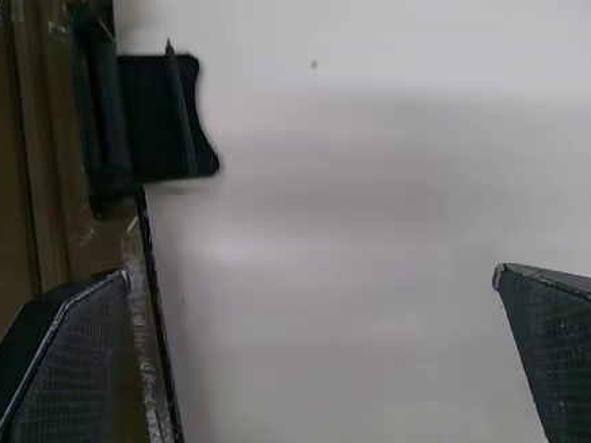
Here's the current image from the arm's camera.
Depth to the surface at 64,366, please. In centimeters, please. Answer in JSON.
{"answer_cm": 6.7}
For the log: distance between the surface at 193,172 and the surface at 256,347 (centimeters)? Answer in JSON.
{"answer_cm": 4.2}
Give me the depth of the surface at 250,221. In centimeters, please. Answer in JSON.
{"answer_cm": 12.0}
The surface at 328,76 or the surface at 149,375, which one's closer? Answer in JSON.
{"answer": "surface at 149,375"}
Find the depth of the surface at 193,172. In centimeters, please. Answer in JSON.
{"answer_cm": 12.0}
What's the camera depth reading for the surface at 235,161 (centimeters)? Answer in JSON.
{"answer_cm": 12.4}
Can you measure the surface at 149,375 to the surface at 328,76 (centimeters)? Answer in JSON.
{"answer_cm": 8.4}
The surface at 256,347 is how far from the camera (centimeters)? Answer in JSON.
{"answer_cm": 11.2}
